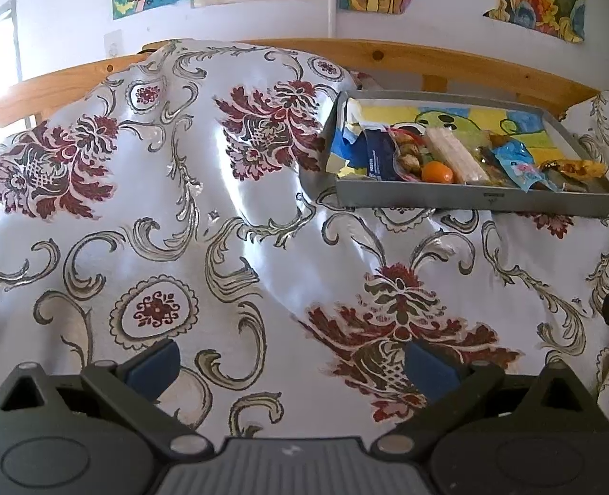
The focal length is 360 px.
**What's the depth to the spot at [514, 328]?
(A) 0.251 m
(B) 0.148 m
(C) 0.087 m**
(A)

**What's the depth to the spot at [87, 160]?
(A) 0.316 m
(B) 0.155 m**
(A)

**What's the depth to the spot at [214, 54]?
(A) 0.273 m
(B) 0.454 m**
(B)

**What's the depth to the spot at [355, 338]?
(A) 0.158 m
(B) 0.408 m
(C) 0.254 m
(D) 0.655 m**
(C)

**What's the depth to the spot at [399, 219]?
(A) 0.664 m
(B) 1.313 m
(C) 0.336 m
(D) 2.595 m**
(C)

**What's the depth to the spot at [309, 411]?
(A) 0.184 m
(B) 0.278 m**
(A)

